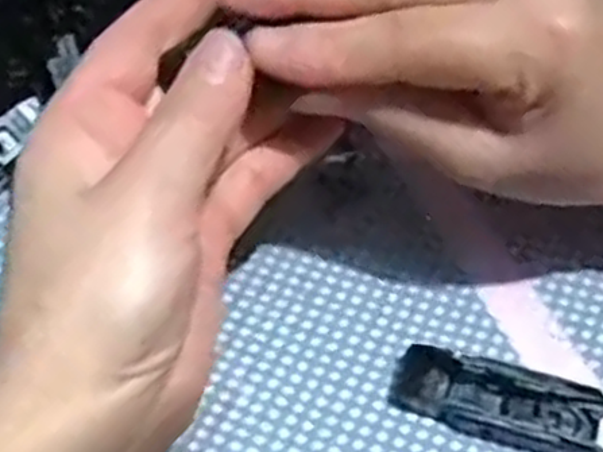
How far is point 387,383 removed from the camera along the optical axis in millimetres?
310

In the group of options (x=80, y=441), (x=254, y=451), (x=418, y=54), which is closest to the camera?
(x=80, y=441)

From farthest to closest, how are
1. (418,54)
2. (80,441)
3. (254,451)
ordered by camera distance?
1. (254,451)
2. (418,54)
3. (80,441)

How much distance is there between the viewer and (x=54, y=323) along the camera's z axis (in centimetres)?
21.2

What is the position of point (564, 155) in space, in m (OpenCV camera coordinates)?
(0.070, -0.019, 0.251)

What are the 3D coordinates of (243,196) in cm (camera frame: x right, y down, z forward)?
(-1.7, -0.9, 27.3)

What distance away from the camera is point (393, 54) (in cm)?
23.3

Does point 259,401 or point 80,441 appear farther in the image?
point 259,401

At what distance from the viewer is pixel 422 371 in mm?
309

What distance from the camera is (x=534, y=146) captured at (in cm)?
24.8

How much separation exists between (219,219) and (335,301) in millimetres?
70

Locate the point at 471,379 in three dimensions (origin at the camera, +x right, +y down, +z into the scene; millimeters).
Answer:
(55, 50, 307)

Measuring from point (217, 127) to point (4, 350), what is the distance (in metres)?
0.07

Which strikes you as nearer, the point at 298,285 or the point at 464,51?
the point at 464,51

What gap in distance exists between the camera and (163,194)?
219mm

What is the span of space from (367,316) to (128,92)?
120 millimetres

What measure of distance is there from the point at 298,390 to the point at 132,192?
0.12m

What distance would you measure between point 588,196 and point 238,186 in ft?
0.33

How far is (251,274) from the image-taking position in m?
0.33

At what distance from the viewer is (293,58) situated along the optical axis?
0.24m

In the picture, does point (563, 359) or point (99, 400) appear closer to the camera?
point (99, 400)

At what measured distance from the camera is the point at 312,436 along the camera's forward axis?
0.30m

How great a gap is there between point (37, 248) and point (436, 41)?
0.348 feet
